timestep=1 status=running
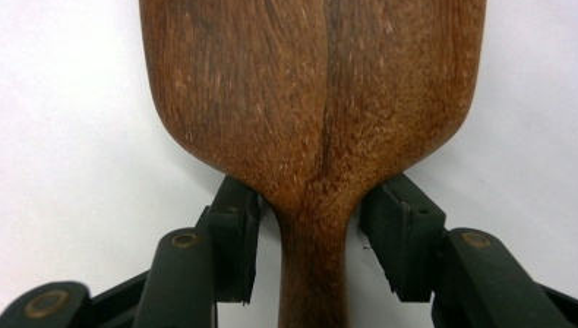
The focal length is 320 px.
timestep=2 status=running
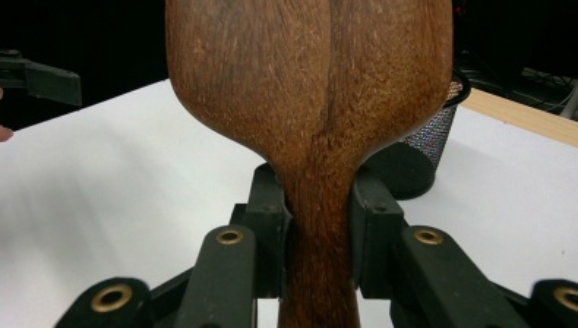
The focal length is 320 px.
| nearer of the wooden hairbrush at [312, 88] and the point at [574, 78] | The wooden hairbrush at [312, 88] |
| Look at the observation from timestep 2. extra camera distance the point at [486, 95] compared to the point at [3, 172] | 0.110 m |
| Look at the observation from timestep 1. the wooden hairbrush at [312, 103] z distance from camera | 0.063 m |
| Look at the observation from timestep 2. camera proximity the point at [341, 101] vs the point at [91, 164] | The point at [341, 101] |
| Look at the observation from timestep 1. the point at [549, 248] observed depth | 0.104 m |
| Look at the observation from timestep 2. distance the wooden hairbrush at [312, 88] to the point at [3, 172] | 0.414 m |
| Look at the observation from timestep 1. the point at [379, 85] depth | 0.062 m |
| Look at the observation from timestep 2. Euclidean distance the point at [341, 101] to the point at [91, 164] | 0.352 m |
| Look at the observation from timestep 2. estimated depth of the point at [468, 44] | 1.708 m |
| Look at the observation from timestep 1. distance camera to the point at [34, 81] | 0.110 m |
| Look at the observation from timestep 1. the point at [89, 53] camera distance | 0.109 m |
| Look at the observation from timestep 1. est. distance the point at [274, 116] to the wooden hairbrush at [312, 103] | 0.008 m |
